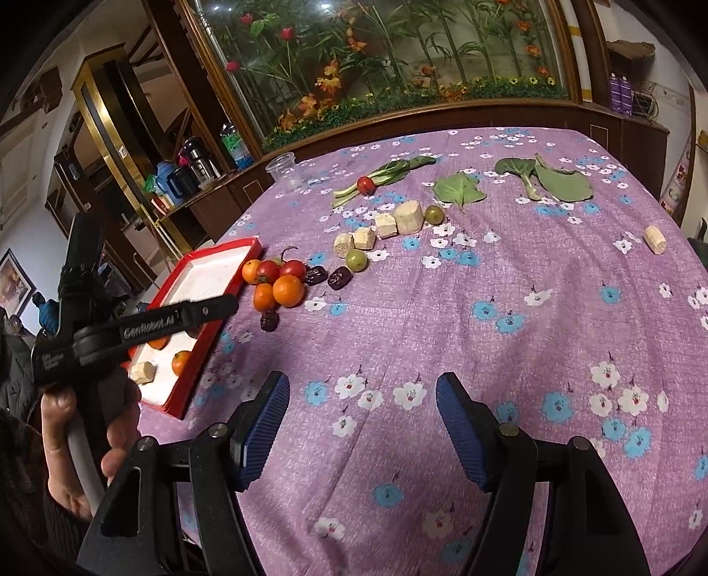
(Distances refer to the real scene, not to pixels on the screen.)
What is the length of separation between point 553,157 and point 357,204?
390 mm

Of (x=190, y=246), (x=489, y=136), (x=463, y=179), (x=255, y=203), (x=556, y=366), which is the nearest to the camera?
(x=556, y=366)

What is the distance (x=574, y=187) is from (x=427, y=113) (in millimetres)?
1058

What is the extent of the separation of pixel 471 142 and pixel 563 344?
528mm

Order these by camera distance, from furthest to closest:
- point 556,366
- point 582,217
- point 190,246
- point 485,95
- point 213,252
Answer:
point 190,246, point 485,95, point 213,252, point 582,217, point 556,366

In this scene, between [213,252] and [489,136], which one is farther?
[489,136]

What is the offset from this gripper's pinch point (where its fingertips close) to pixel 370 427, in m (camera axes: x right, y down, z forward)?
(0.005, 0.052, 0.055)

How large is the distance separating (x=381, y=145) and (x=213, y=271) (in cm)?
51.9

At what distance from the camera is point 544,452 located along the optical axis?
0.210 feet

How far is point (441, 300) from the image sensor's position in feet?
0.787

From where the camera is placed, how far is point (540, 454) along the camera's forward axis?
0.064 m

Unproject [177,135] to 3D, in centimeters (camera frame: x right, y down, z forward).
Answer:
(-149.8, -138.3, 151.3)

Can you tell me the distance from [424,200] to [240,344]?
31.0cm

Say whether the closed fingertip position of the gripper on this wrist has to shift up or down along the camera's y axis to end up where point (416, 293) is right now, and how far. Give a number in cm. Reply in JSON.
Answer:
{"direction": "up", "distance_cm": 4.8}

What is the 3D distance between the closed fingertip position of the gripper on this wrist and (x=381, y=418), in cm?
7.5

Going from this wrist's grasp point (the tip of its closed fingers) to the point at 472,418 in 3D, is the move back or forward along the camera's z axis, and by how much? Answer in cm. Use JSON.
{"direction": "back", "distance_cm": 4.9}

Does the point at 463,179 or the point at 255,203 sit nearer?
the point at 463,179

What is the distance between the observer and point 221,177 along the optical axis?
1.473 m

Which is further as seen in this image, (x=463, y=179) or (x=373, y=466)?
(x=463, y=179)

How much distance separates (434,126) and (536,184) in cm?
102.9

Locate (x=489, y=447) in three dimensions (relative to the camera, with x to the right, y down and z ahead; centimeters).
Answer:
(3.8, 4.3, 6.7)

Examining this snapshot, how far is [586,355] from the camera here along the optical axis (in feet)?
0.509

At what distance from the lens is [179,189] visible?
1.393 m

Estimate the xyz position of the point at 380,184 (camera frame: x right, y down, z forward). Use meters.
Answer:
(0.035, -0.216, 0.454)

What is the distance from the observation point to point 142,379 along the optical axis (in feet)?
0.930

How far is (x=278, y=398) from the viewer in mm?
101

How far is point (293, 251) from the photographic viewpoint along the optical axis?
1.287 feet
